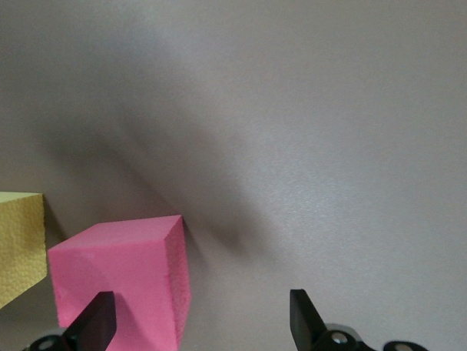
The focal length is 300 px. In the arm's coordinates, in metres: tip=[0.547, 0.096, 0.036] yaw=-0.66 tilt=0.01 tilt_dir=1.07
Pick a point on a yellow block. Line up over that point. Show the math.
Yellow block: at (10, 234)
Spot straight below the gripper: (207, 266)
Error right in the picture: about -0.113 m
Error up in the picture: about 0.031 m
Picture right, in the arm's axes = (cos(yaw), sin(yaw)) = (cos(-0.66), sin(-0.66)) = (0.790, -0.613)
Picture up, in the arm's axes = (-sin(yaw), cos(yaw)) = (0.613, 0.790)
Move = error right * picture right + error up * picture up = -0.113 * (0.790, -0.613) + 0.031 * (0.613, 0.790) = (-0.070, 0.094) m
Target = tip + move = (0.547, 0.096) + (-0.070, 0.094) = (0.477, 0.190) m
Distance to move = sqrt((-0.070)^2 + 0.094^2) = 0.117 m
Lined up before the move (within 0.02 m)? 0.117 >= 0.02, so no
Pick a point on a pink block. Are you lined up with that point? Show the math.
Pink block: at (134, 259)
Spot straight below the gripper: (207, 266)
Error right in the picture: about -0.032 m
Error up in the picture: about 0.025 m
Picture right, in the arm's axes = (cos(yaw), sin(yaw)) = (cos(-0.66), sin(-0.66)) = (0.790, -0.613)
Picture up, in the arm's axes = (-sin(yaw), cos(yaw)) = (0.613, 0.790)
Move = error right * picture right + error up * picture up = -0.032 * (0.790, -0.613) + 0.025 * (0.613, 0.790) = (-0.010, 0.039) m
Target = tip + move = (0.547, 0.096) + (-0.010, 0.039) = (0.537, 0.135) m
Distance to move = sqrt((-0.010)^2 + 0.039^2) = 0.040 m
Lined up (within 0.02 m)? 0.040 >= 0.02, so no
